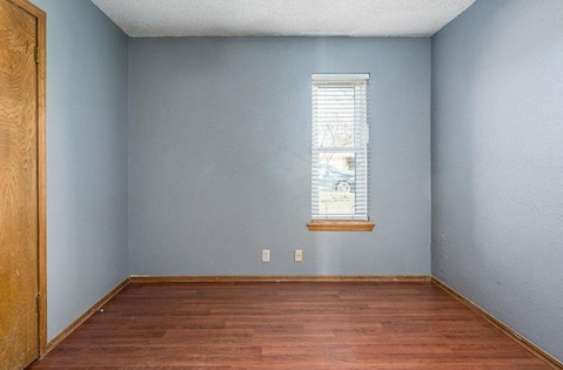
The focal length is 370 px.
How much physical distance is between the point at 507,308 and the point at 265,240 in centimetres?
208

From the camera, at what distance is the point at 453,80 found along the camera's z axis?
133 inches

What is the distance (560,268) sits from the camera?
223 cm

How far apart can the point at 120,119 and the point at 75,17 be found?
3.46ft

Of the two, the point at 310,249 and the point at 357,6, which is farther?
the point at 310,249

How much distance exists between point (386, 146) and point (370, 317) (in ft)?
5.61

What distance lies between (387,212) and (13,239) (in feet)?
10.4

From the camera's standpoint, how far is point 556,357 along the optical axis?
228 centimetres

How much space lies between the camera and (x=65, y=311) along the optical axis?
2533 millimetres

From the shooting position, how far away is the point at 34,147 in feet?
7.08

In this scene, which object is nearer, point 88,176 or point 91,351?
point 91,351

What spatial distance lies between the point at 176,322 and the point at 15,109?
5.96 feet

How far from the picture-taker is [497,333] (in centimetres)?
272

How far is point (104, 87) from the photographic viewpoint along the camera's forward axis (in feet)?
10.1

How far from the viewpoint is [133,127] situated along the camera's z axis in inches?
144

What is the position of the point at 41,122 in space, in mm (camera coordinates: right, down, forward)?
(-1500, -390, 2204)

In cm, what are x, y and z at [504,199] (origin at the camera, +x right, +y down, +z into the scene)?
(159, 10, 272)

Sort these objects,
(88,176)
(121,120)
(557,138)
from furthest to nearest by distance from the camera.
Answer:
(121,120), (88,176), (557,138)

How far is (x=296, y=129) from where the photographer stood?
3.73m

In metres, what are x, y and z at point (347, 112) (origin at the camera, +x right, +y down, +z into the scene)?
(0.68, -0.76, 3.83)

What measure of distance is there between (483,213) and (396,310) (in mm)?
1039

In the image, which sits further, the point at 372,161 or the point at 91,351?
the point at 372,161

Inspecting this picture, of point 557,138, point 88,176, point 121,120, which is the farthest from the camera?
point 121,120
